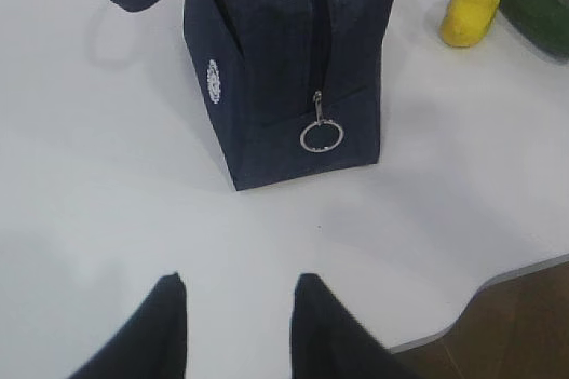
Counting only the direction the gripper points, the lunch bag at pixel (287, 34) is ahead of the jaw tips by 21.7 cm.
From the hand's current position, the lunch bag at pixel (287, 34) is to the right.
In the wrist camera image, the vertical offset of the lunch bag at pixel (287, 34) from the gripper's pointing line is 4.0 cm up.
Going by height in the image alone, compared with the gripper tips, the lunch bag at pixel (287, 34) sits higher.
